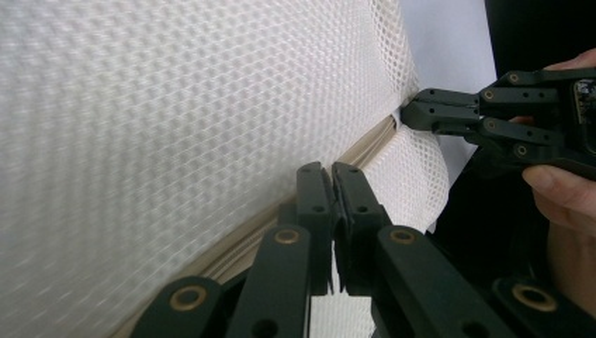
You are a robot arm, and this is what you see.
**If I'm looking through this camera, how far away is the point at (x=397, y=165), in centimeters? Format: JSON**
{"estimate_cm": 18.6}

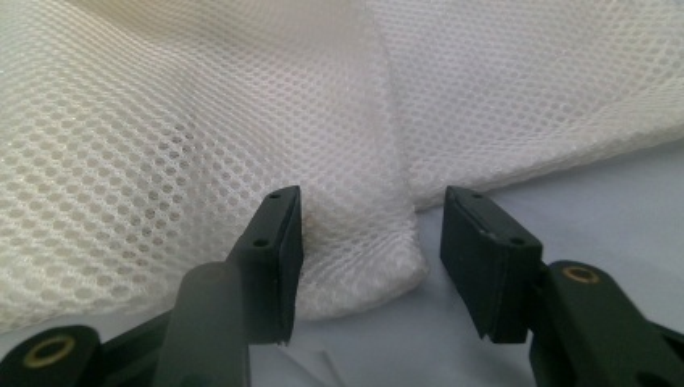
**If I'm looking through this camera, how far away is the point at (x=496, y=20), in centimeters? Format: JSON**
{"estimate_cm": 14.4}

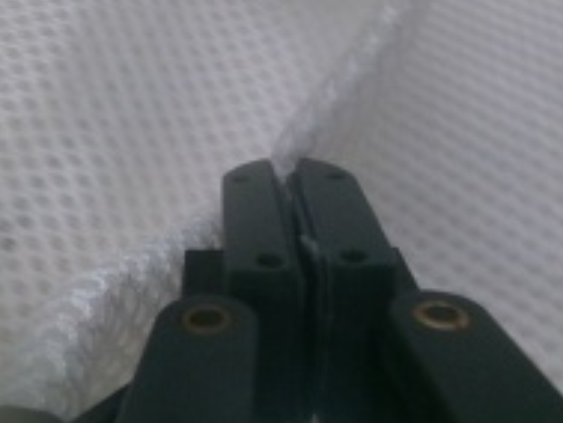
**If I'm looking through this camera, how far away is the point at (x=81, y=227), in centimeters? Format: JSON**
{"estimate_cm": 12.5}

